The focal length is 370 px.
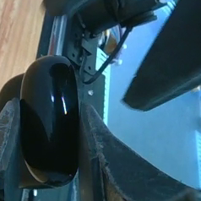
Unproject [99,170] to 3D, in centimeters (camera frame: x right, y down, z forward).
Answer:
(-0.1, 1.6, 9.0)

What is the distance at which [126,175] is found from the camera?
0.271 feet

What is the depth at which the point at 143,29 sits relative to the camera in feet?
2.653

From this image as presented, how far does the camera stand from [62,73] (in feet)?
0.466

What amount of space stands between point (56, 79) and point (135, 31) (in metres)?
0.656

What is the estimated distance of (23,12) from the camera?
50.7 cm

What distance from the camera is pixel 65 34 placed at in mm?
564

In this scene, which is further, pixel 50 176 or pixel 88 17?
pixel 88 17

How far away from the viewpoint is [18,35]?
1.588 feet

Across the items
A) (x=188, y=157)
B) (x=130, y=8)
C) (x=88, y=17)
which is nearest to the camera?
(x=130, y=8)

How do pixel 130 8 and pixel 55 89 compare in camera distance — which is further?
pixel 130 8

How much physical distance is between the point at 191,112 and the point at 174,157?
6.96 inches

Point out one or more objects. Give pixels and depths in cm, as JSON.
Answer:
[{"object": "open case", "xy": [49, 114], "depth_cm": 13.3}]

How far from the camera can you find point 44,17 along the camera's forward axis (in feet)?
1.777

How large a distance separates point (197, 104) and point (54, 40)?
513mm

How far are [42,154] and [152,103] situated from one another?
0.189 ft

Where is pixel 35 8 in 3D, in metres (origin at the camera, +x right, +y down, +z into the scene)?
(-0.098, -0.137, 0.528)

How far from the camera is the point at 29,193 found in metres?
0.437
